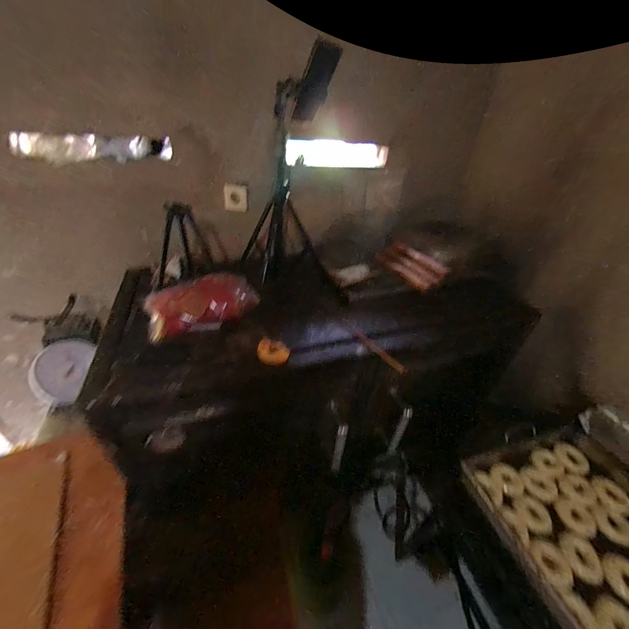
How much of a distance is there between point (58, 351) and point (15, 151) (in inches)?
22.23

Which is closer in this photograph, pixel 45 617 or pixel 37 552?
pixel 45 617

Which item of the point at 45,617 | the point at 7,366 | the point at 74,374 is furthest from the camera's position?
the point at 7,366

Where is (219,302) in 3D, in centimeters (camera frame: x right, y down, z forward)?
(-25.3, -3.3, 75.6)

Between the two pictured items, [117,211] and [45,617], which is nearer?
[45,617]

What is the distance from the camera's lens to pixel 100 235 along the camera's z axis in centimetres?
102.6

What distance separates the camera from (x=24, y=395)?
120.4 centimetres

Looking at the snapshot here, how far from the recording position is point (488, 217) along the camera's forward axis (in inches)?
43.52

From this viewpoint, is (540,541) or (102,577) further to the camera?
(540,541)

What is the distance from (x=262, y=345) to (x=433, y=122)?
41.66 inches

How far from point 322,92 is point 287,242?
1.227 ft

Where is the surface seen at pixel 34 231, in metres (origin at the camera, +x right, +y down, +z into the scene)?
(-0.924, -0.272, 0.937)

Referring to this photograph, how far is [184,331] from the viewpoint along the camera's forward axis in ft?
2.339

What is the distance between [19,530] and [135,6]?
1.287m

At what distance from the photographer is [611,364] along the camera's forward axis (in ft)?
3.188

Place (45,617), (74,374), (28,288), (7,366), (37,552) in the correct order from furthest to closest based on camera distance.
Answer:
(7,366)
(28,288)
(74,374)
(37,552)
(45,617)

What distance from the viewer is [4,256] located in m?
0.911

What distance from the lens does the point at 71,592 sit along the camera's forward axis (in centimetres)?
57.3

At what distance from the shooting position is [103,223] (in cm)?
100.5

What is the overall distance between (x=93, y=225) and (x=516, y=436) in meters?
1.600

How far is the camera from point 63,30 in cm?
68.0

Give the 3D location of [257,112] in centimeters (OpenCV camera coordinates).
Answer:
(-18.7, -65.7, 92.7)

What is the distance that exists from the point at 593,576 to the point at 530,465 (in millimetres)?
260
